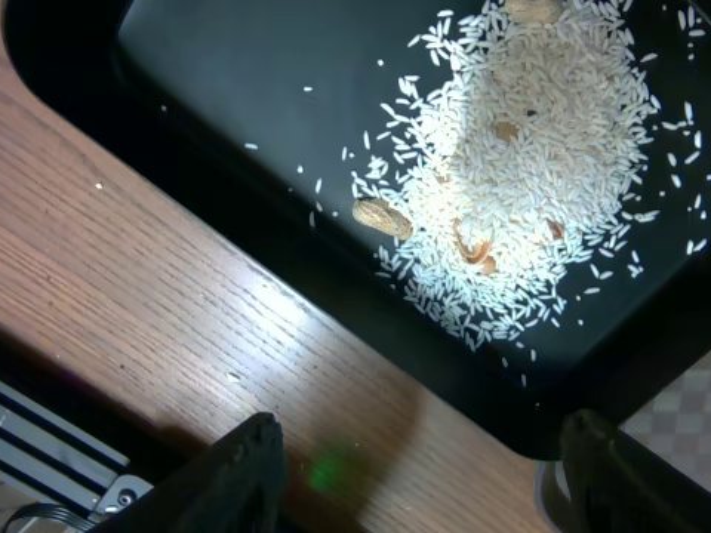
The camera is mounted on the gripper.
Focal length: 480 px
Should the hand be moved left or right to match up with the black tray located at (218, 59)? Reply in plain English. The side of the gripper that the black tray located at (218, 59) is on is the left.
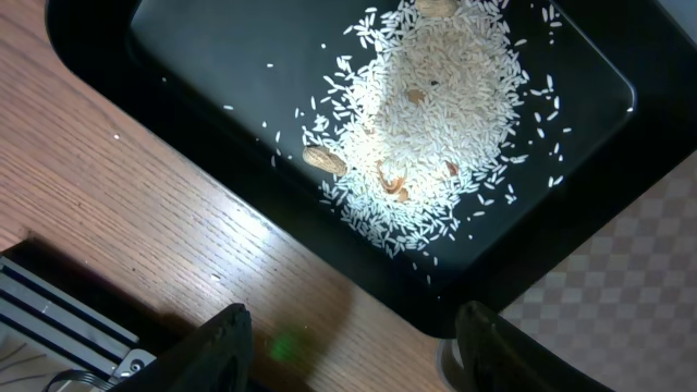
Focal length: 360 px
Should the hand be moved left or right to match up with the black tray located at (623, 147)? Reply in plain English. The side of the gripper that the black tray located at (623, 147) is on is the right.
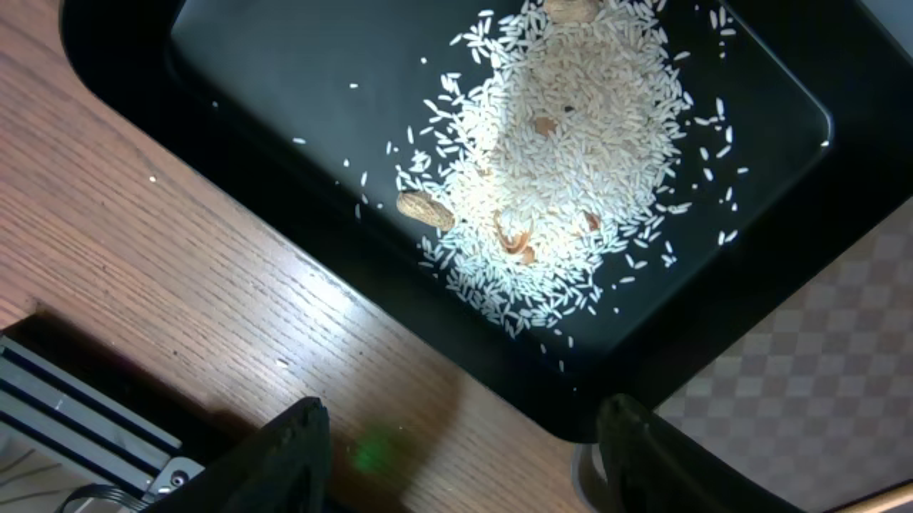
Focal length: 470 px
Should the hand be moved left or right to match up with the black tray located at (230, 84)? Reply in plain English. The side of the gripper that the black tray located at (230, 84) is on is the left.
